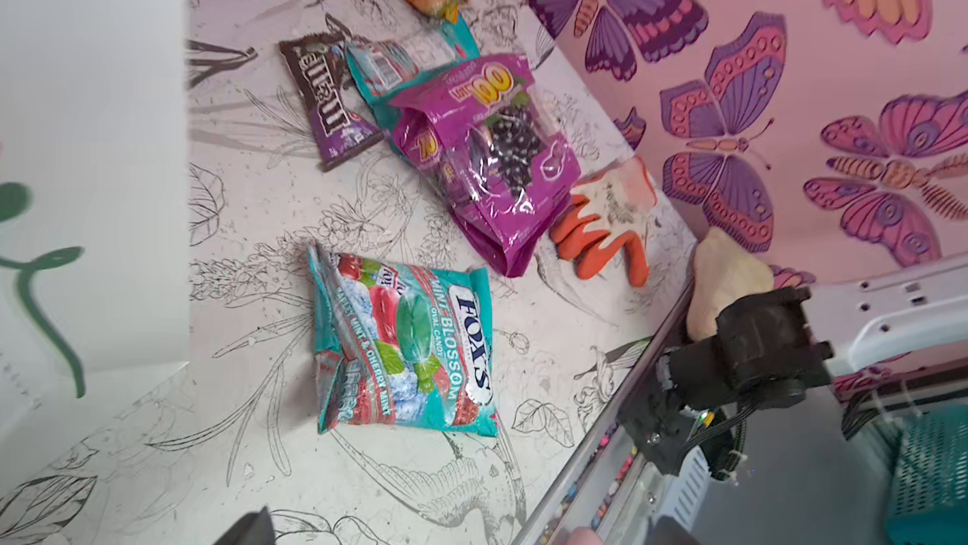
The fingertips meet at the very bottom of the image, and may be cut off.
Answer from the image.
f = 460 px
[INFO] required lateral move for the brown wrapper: Left.
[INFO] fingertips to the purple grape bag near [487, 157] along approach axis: 339 mm.
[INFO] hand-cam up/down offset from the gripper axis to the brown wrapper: 46 mm up.
